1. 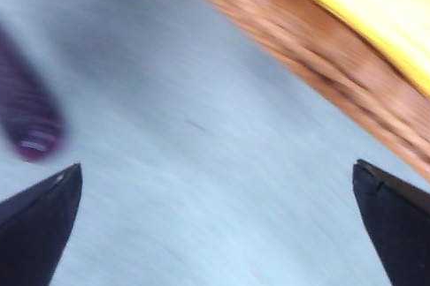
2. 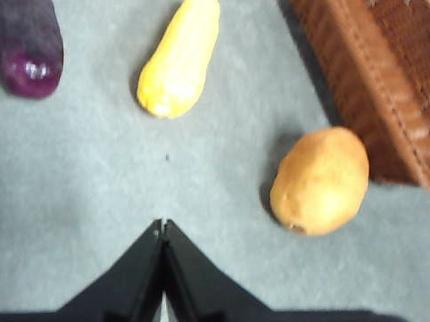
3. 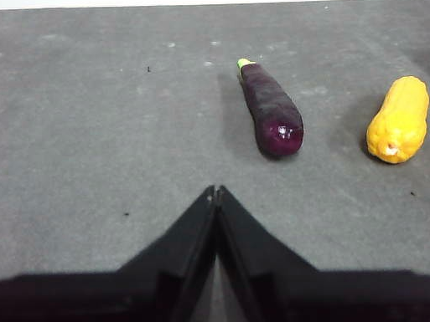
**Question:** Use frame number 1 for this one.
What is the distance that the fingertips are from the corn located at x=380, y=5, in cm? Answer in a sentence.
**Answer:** Distance from the claw tips to the corn located at x=380, y=5 is estimated at 13.5 cm.

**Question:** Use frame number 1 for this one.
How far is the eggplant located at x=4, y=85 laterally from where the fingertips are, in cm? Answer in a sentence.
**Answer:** The off-center distance of the eggplant located at x=4, y=85 from the gripper centerline is 14.2 cm left.

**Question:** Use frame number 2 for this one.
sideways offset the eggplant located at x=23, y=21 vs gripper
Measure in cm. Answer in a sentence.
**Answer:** Seen from the wrist camera, the eggplant located at x=23, y=21 is offset from the fingertips by 8.1 cm left.

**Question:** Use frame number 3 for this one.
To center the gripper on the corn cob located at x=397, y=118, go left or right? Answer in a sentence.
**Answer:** The corn cob located at x=397, y=118 lies to the gripper's right.

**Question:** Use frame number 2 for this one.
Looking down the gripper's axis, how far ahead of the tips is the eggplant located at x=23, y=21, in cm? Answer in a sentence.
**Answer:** Along where the gripper points, the separation between its tips and the eggplant located at x=23, y=21 is 13.4 cm.

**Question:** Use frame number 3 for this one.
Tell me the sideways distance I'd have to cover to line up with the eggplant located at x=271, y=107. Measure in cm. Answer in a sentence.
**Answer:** Taken left-right from the claw, the eggplant located at x=271, y=107 is located 4.9 cm right.

